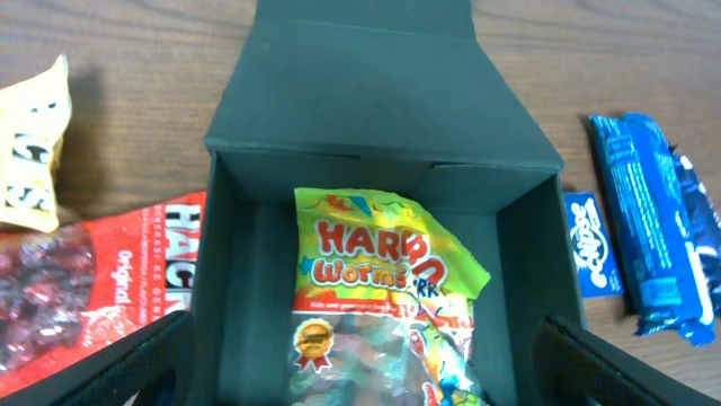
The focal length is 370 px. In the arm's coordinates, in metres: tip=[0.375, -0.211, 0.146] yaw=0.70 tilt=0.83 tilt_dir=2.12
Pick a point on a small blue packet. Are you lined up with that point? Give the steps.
Small blue packet: pixel (659, 257)
Spot straight below the gripper: (323, 337)
Gap right in the picture ≈ 0.230 m
Gap up in the picture ≈ 0.054 m
Picture right, in the arm's axes = (cos(yaw), sin(yaw)) = (cos(0.70), sin(0.70)) = (0.765, 0.644)
Picture up, in the arm's axes = (-sin(yaw), cos(yaw)) = (-0.644, 0.765)
Move = gap right * picture right + gap up * picture up = 0.230 * (0.765, 0.644) + 0.054 * (-0.644, 0.765) = (0.141, 0.189) m
New position = tip + move = (0.375, -0.211) + (0.141, 0.189) = (0.516, -0.022) m
Length of the move = sqrt(0.141^2 + 0.189^2) = 0.236 m
Lined up (within 0.02 m)? 0.236 >= 0.02, so no
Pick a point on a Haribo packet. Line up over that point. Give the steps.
Haribo packet: pixel (391, 281)
Spot straight below the gripper: (323, 337)
Gap right in the picture ≈ 0.039 m
Gap up in the picture ≈ 0.032 m
Picture right, in the arm's axes = (cos(yaw), sin(yaw)) = (cos(0.70), sin(0.70)) = (0.765, 0.644)
Picture up, in the arm's axes = (-sin(yaw), cos(yaw)) = (-0.644, 0.765)
Move = gap right * picture right + gap up * picture up = 0.039 * (0.765, 0.644) + 0.032 * (-0.644, 0.765) = (0.009, 0.050) m
New position = tip + move = (0.375, -0.211) + (0.009, 0.050) = (0.384, -0.161) m
Length of the move = sqrt(0.009^2 + 0.050^2) = 0.051 m
Already lined up (within 0.02 m)? 0.051 >= 0.02, so no
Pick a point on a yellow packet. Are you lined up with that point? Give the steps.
Yellow packet: pixel (36, 107)
Spot straight below the gripper: (323, 337)
Gap right in the picture ≈ -0.189 m
Gap up in the picture ≈ 0.133 m
Picture right, in the arm's axes = (cos(yaw), sin(yaw)) = (cos(0.70), sin(0.70)) = (0.765, 0.644)
Picture up, in the arm's axes = (-sin(yaw), cos(yaw)) = (-0.644, 0.765)
Move = gap right * picture right + gap up * picture up = -0.189 * (0.765, 0.644) + 0.133 * (-0.644, 0.765) = (-0.230, -0.020) m
New position = tip + move = (0.375, -0.211) + (-0.230, -0.020) = (0.145, -0.231) m
Length of the move = sqrt((-0.230)^2 + (-0.020)^2) = 0.231 m
Lined up (within 0.02 m)? 0.231 >= 0.02, so no
